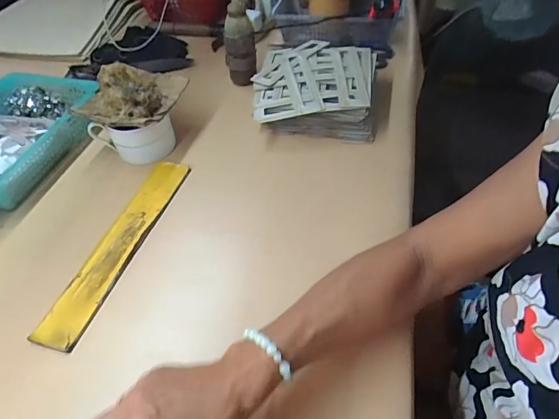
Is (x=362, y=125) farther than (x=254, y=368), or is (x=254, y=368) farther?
(x=362, y=125)

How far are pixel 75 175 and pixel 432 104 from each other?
30.28 inches

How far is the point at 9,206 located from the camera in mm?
503

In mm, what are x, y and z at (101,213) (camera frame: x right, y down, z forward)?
(-236, 5, 520)

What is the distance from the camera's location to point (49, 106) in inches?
24.22

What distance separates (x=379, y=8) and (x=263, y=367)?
598mm

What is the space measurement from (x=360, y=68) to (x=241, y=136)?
8.11 inches

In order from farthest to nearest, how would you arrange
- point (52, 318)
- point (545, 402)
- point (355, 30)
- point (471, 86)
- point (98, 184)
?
point (471, 86)
point (355, 30)
point (98, 184)
point (52, 318)
point (545, 402)

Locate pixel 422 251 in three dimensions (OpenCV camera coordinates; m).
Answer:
(0.122, 0.036, 0.335)

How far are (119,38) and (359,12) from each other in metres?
0.489

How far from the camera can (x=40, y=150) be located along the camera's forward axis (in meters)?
0.524

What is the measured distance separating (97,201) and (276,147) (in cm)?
25.9

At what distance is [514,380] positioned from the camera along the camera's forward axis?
0.290 metres

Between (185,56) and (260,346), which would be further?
(185,56)

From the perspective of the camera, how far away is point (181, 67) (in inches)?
28.84

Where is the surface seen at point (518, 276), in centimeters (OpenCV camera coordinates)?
(17.2, 4.8, 28.2)

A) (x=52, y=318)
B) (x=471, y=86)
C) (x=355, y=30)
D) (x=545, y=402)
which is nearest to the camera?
(x=545, y=402)

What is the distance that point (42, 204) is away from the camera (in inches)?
20.12

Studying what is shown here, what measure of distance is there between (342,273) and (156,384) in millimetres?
167

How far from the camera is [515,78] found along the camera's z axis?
895mm

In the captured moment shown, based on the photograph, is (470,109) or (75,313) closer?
(75,313)

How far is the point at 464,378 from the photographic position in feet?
1.388

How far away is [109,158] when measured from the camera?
0.564 m
